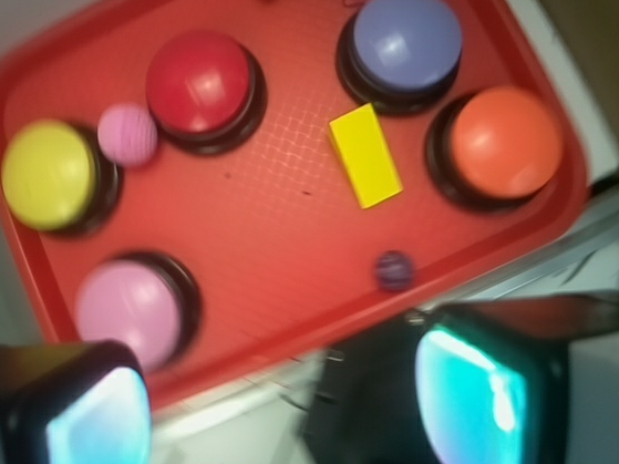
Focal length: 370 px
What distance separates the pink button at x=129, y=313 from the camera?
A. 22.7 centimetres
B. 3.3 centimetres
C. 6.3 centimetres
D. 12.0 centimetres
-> A
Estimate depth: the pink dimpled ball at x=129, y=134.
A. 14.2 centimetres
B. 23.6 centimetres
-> B
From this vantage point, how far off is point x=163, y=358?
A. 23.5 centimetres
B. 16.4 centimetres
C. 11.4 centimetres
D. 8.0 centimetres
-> A
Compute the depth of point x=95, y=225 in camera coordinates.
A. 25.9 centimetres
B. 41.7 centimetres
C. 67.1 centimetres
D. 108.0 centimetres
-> A
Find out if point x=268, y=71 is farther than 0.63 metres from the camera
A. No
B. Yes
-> A
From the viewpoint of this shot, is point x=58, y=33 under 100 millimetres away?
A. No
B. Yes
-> A
